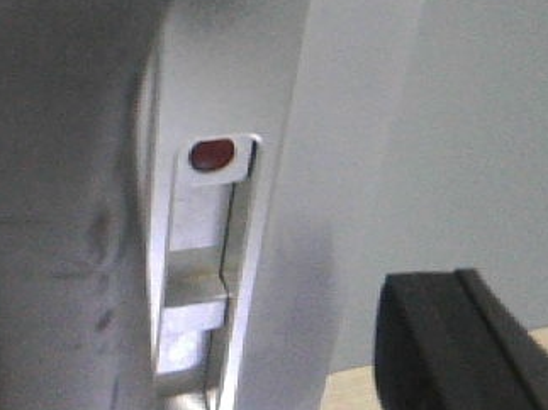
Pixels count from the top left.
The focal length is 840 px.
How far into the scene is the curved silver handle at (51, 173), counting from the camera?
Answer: Close to 0.071 metres.
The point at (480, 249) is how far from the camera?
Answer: Looks like 1.624 metres.
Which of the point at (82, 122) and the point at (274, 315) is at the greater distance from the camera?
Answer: The point at (274, 315) is the farther one.
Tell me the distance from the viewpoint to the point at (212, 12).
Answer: Estimated at 0.141 metres.
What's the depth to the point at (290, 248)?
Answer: 0.181 metres, roughly.
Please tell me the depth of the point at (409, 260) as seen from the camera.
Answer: Looks like 1.565 metres.
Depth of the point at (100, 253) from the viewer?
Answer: Depth: 0.079 metres.
